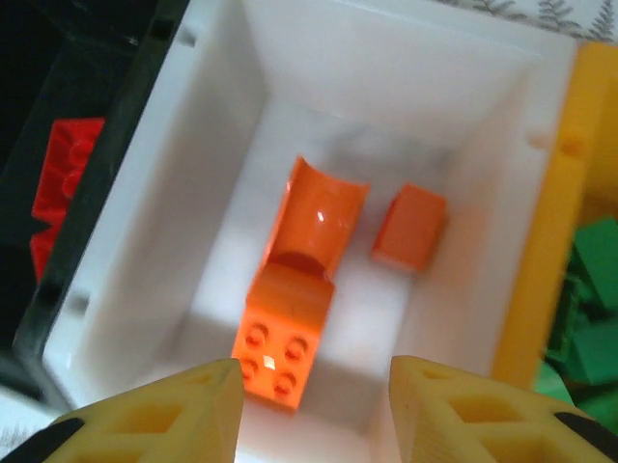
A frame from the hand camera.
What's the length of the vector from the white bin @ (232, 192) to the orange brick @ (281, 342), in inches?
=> Straight line: 3.1 in.
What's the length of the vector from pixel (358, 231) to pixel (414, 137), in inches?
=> Straight line: 2.2 in.
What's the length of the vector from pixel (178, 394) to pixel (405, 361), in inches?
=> Straight line: 1.9 in.
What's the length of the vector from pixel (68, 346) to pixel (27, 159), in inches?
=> Straight line: 5.6 in.
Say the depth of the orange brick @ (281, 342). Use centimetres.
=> I'd estimate 14.6 cm.
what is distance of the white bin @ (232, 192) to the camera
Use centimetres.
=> The camera is 18.6 cm from the white bin @ (232, 192).
